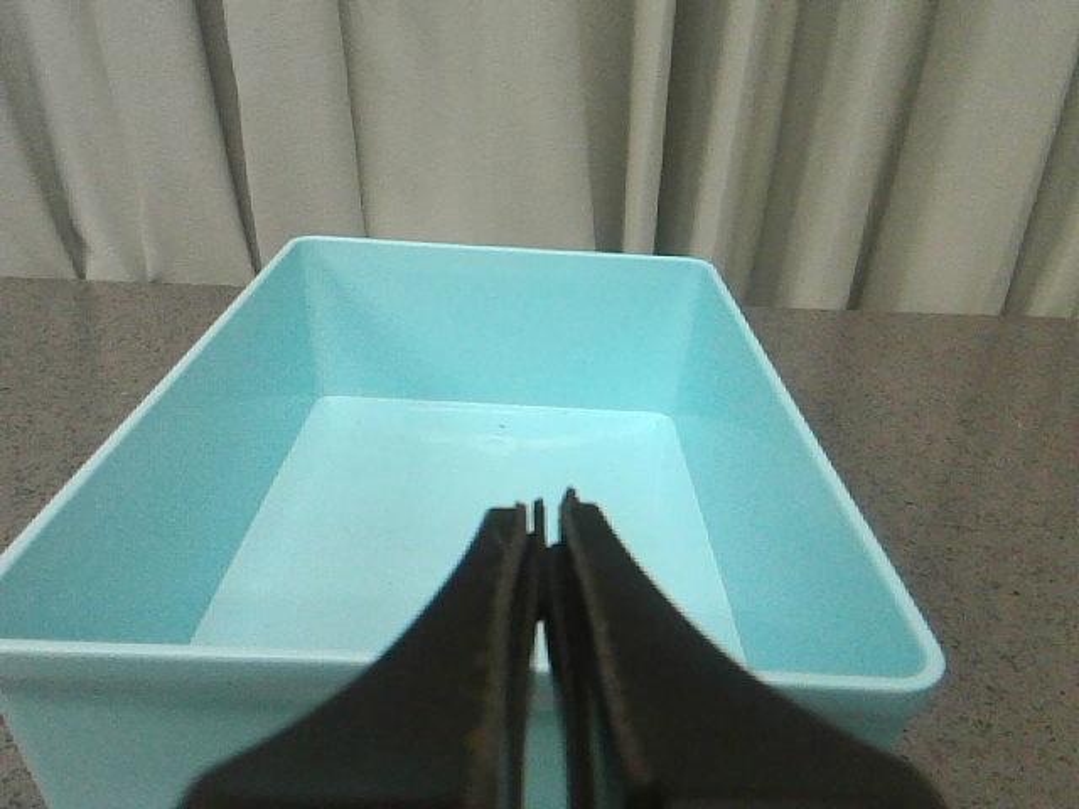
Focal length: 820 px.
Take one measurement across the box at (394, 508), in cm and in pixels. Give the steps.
Real span ~ 24.5 cm
Opposite edges: (14, 542), (832, 470)
Span in pixels = sqrt((832 - 14)**2 + (542 - 470)**2) = 821 px
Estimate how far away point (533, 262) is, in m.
0.474
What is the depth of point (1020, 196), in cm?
66.9
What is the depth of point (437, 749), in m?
0.061
